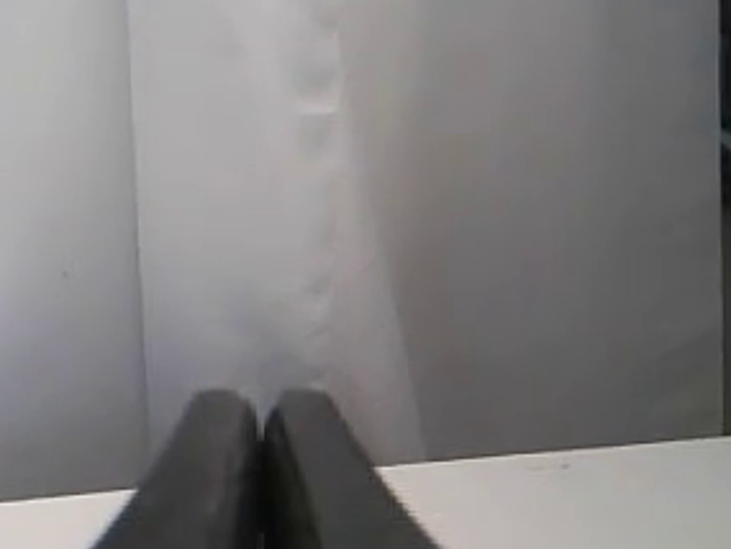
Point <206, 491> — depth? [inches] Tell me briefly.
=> Along the camera's viewing axis, point <206, 491> is 3.8 inches out.
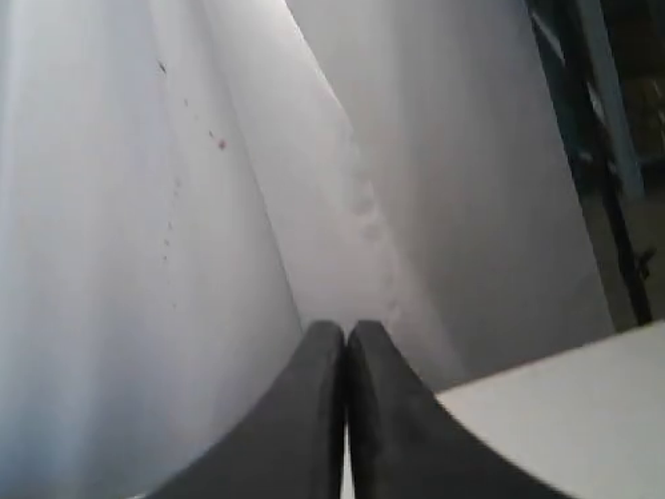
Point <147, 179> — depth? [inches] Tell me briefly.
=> Along the camera's viewing axis, point <147, 179> is 32.5 inches out.
